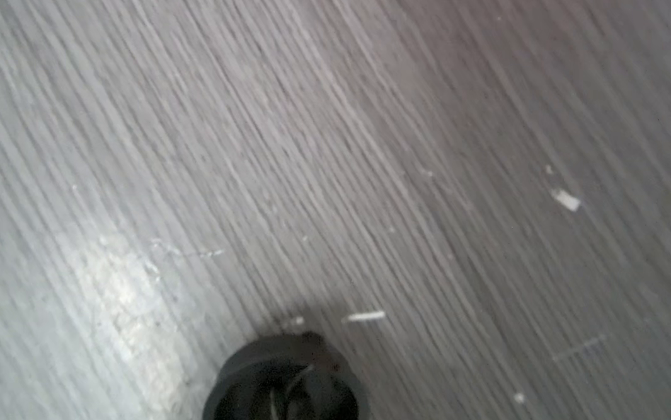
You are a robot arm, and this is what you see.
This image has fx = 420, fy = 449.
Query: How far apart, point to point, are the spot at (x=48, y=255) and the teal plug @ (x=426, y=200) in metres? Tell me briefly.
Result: I can't see the teal plug here.
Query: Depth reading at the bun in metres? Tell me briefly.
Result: I can't spot any bun.
Query: round black plug visible? Answer yes or no.
Result: Yes.
